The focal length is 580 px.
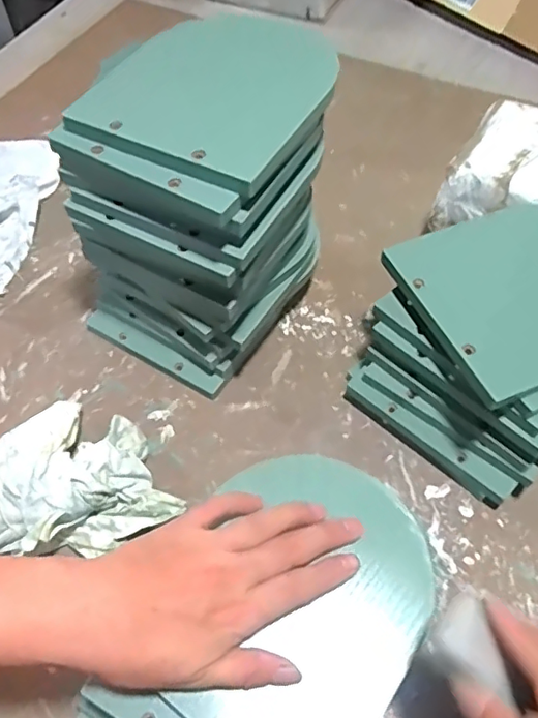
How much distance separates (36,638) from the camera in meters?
0.256

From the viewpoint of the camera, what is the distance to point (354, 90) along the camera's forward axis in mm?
764

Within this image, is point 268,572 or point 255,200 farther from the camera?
point 255,200

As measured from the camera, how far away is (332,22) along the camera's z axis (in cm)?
84.7

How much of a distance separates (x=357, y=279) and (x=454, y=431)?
0.195 metres

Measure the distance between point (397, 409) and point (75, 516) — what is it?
0.857 ft

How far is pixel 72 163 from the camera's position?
402 mm

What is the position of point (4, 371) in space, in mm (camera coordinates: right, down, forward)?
(-242, 12, 518)

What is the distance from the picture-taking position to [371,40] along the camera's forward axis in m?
0.822

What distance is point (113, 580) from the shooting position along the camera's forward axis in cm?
28.1

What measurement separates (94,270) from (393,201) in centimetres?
32.3

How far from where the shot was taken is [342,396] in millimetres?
501

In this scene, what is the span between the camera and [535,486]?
1.501 ft

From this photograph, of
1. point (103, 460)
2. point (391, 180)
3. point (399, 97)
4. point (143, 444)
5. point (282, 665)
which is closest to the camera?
point (282, 665)

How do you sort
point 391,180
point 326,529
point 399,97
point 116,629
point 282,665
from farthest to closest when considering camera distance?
point 399,97 → point 391,180 → point 326,529 → point 282,665 → point 116,629

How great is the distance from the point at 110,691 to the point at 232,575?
3.71 inches

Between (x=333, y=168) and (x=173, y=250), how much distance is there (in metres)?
0.335

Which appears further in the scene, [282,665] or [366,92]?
[366,92]

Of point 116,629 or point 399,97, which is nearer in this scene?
point 116,629

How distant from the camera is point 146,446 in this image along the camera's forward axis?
1.513 feet

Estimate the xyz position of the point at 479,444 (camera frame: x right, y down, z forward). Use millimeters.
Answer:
(157, 64, 439)

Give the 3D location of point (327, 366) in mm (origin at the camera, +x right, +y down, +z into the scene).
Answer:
(52, 7, 522)

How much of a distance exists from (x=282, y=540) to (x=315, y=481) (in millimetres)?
52
